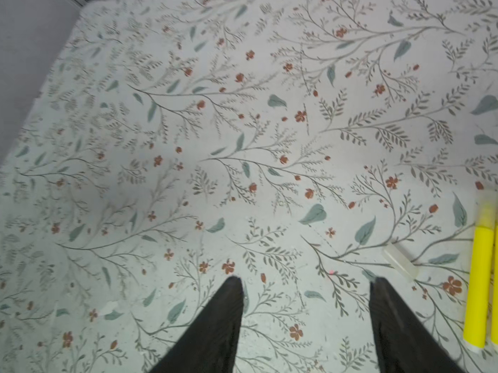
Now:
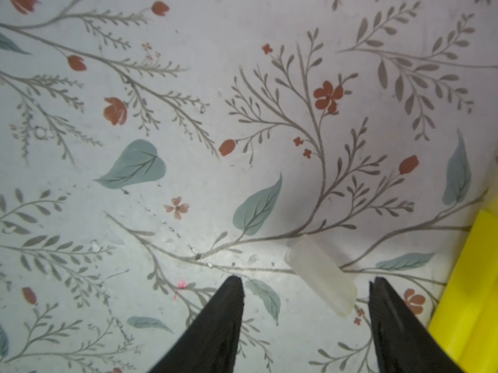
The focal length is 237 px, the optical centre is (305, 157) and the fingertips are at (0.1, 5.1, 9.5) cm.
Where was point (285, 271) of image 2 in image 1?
[381, 264]
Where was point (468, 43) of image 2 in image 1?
[447, 158]
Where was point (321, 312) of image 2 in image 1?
[404, 287]
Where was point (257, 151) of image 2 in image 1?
[364, 206]
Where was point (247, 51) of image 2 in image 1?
[358, 168]
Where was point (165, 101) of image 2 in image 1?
[327, 188]
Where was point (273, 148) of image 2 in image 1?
[370, 204]
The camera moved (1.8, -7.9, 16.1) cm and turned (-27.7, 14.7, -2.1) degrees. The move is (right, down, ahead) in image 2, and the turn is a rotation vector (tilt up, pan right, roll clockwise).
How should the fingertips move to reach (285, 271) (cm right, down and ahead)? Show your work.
Same point in image 1: (381, 264)
Lens distortion: small
Corrected for the turn = (381, 264) rotated by (27.7, -14.7, 2.1) degrees = (312, 142)
Parallax in y = 142 - 271 = -129 px
Pixels from centre = 142 - 157 = -15 px
Depth = (focal length * move down - pixels from centre * move ahead) / parallax = (237 * (-7.9) - (-15) * 16.1) / (-129) = (-1872.3 - (-241.5)) / (-129) = -1630.8 / (-129) = 12.6 cm
Right of the camera ~ -1.1 cm
Down from the camera ~ 5.7 cm
Offset = (right, down, depth) - fingertips = (-1.1, 5.7, 12.6) - (0.1, 5.1, 9.5) = (-1.2, 0.6, 3.1) cm
Would closing now pinch that exact spot? no
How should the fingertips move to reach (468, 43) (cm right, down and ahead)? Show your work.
Same point in image 1: (447, 158)
Lens distortion: small
Corrected for the turn = (447, 158) rotated by (27.7, -14.7, 2.1) degrees = (386, 45)
Parallax in x = 386 - 468 = -82 px
Pixels from centre = 386 - 305 = 81 px
Depth = (focal length * move right - pixels from centre * move ahead) / parallax = (237 * 1.8 - 81 * 16.1) / (-82) = (426.6 - 1304.1) / (-82) = -877.5 / (-82) = 10.7 cm
Right of the camera ~ 7.4 cm
Down from the camera ~ -4.7 cm
Offset = (right, down, depth) - fingertips = (7.4, -4.7, 10.7) - (0.1, 5.1, 9.5) = (7.3, -9.8, 1.2) cm
Would closing now pinch that exact spot? no
